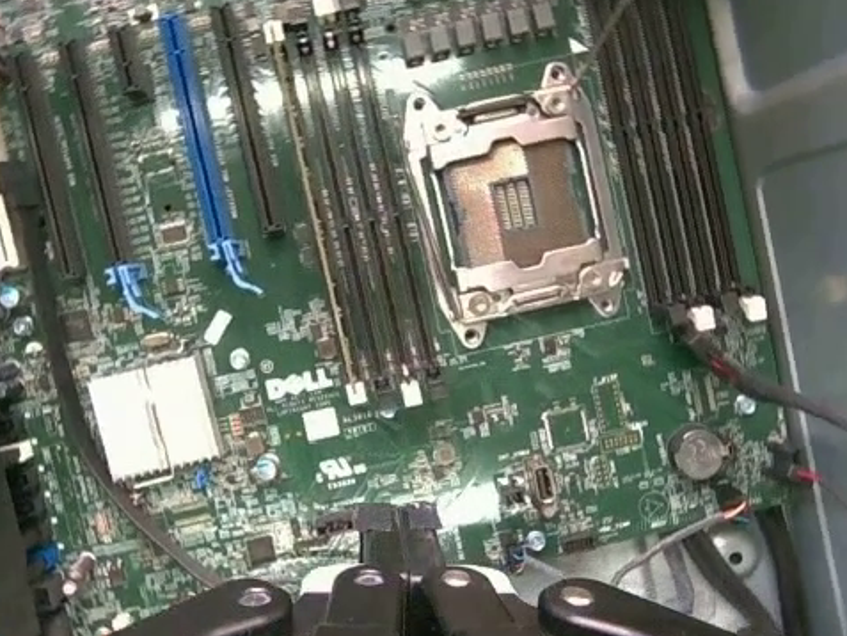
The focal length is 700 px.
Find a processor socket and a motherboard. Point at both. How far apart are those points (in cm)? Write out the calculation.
Processor socket: at (506, 169), depth ≈ 27.7 cm
Motherboard: at (393, 196), depth ≈ 27.6 cm
Gap in the image plane ≈ 4.6 cm
Depth gap = 27.7 - 27.6 = 0.1 cm
Total distance = √(gap in the image plane² + depth gap²) = √(4.6² + 0.1²) = 4.6 cm
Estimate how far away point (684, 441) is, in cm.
27.9
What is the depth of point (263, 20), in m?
0.277
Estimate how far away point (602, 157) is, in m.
0.279
